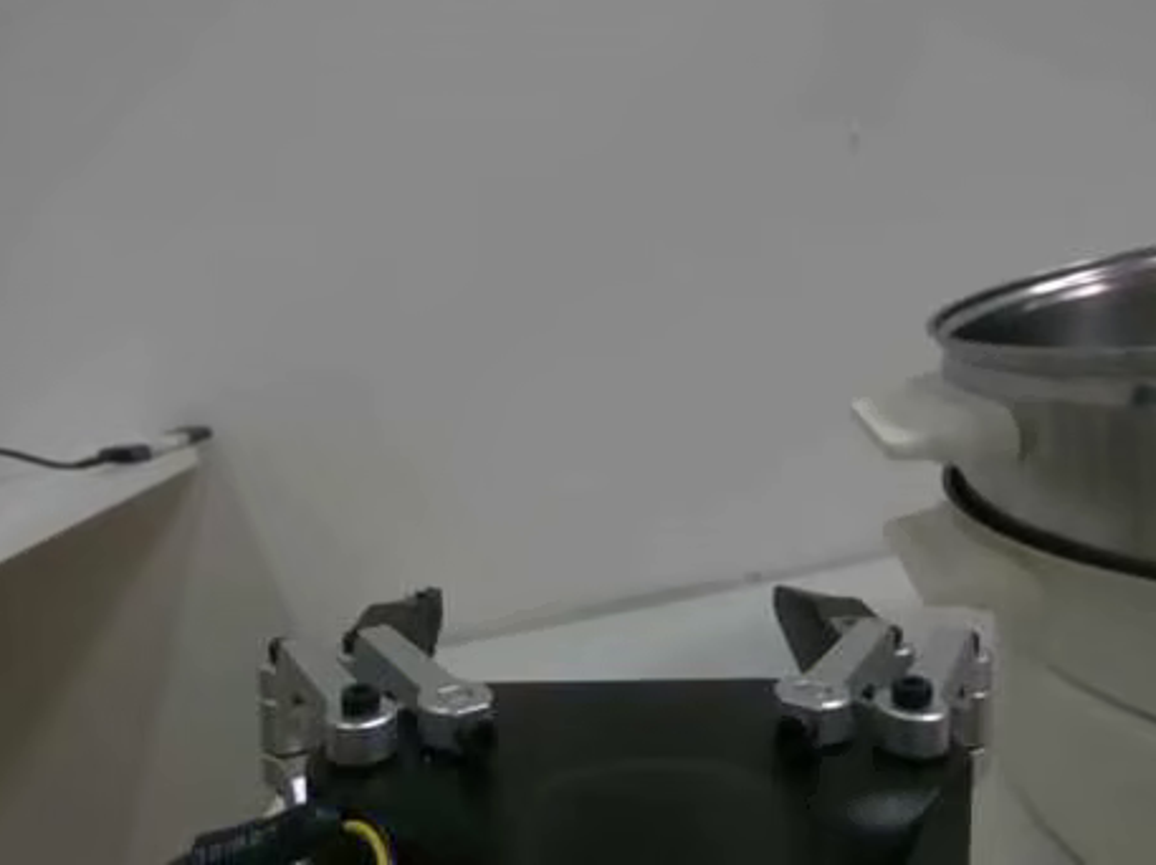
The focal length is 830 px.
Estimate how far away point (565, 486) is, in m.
0.68
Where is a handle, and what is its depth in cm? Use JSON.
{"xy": [927, 423], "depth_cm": 31.0}
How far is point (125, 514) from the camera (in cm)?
70.0
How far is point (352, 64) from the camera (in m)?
0.63
